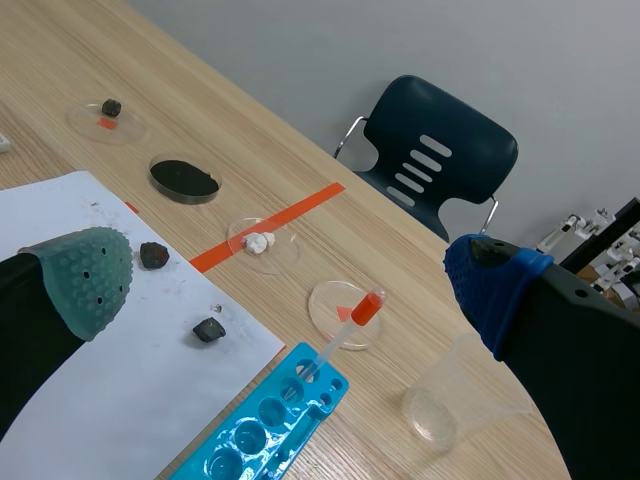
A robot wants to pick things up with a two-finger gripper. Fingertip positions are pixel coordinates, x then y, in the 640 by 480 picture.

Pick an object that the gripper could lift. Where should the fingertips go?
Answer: [[84, 102], [137, 120]]

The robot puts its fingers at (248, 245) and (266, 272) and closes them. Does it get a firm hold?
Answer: No

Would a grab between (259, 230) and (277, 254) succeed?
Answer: Yes

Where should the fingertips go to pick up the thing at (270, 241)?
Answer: [[240, 255], [277, 235]]

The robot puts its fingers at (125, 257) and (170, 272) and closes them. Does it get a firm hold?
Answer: No

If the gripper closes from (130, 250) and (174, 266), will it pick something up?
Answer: Yes

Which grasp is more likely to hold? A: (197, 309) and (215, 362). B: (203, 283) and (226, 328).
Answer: A

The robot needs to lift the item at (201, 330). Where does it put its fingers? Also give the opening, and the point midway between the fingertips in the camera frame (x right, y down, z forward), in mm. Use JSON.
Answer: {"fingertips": [[196, 317], [218, 353]], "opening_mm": 41, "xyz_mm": [-106, 87, 351]}

